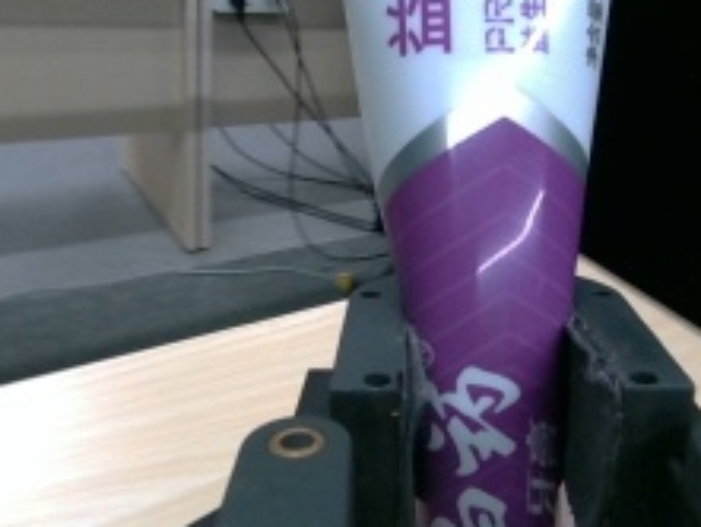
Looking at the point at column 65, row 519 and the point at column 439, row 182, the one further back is the point at column 65, row 519.
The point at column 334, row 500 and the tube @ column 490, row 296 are 3.6 cm apart.
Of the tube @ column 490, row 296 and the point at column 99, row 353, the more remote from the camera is the point at column 99, row 353.
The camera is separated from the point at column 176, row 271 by 175.0 cm.
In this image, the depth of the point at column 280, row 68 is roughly 171.7 cm.
